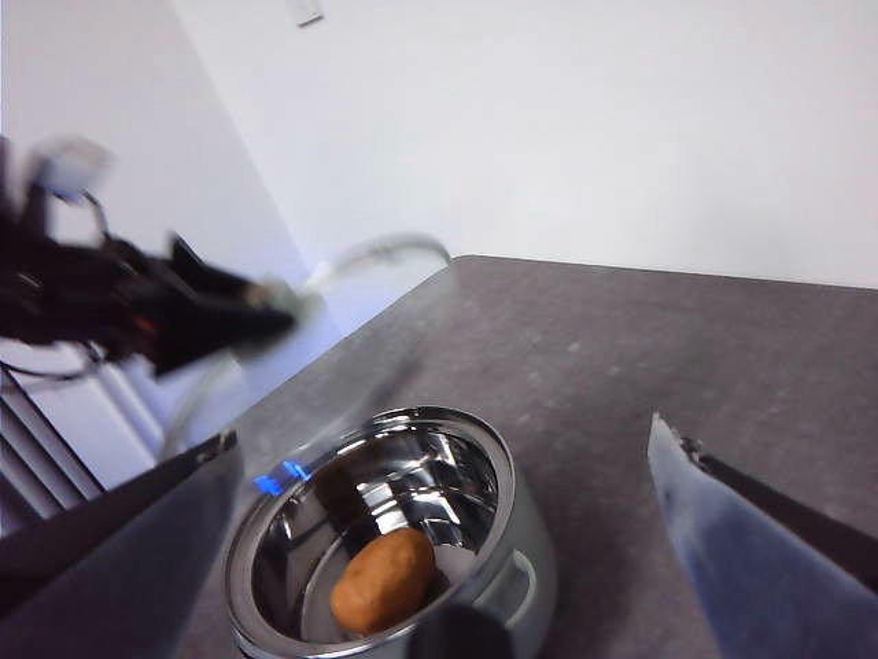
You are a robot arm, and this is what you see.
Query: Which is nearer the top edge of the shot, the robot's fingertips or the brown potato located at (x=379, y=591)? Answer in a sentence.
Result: The robot's fingertips are closer to the top edge than the brown potato located at (x=379, y=591).
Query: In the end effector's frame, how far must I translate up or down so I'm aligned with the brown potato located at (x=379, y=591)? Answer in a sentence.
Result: In the gripper's own frame, the vertical correction needed to align with the brown potato located at (x=379, y=591) is 27.4cm down.
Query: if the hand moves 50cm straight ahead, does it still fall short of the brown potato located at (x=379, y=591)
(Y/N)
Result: N
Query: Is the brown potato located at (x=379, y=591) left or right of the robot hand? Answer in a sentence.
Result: The side of the gripper that the brown potato located at (x=379, y=591) is on is the left.
